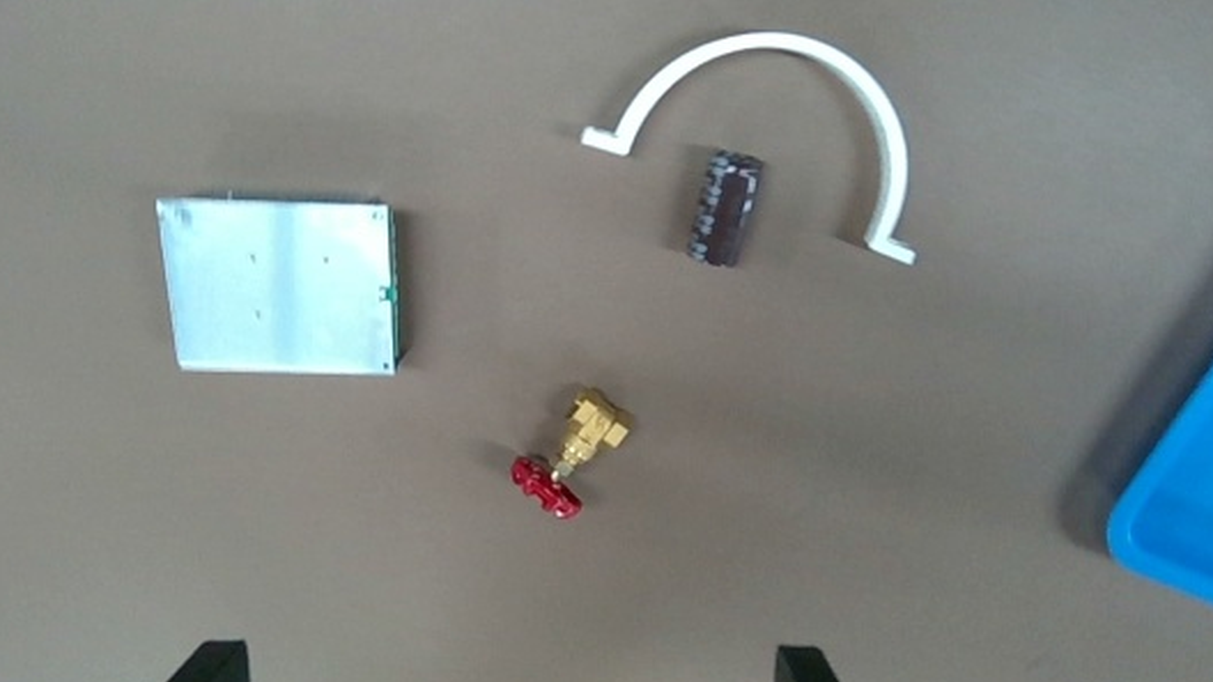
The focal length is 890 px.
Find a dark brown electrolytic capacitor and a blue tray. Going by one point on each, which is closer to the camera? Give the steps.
Dark brown electrolytic capacitor: at (731, 184), depth ≈ 49.1 cm
Blue tray: at (1200, 520), depth ≈ 57.5 cm
Compare the depths: 49.1 < 57.5
Closer to the camera: dark brown electrolytic capacitor
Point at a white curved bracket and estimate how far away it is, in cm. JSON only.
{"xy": [869, 93], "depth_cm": 47.2}
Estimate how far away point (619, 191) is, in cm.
51.7
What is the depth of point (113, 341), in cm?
55.6
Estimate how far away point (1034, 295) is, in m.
0.529
